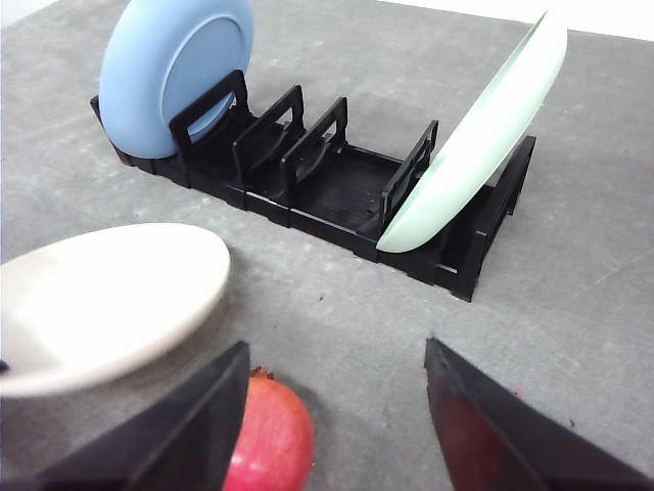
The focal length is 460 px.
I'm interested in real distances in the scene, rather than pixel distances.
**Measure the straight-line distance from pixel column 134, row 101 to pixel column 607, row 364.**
412mm

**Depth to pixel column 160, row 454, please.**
74mm

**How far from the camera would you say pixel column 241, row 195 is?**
439mm

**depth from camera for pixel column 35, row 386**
255mm

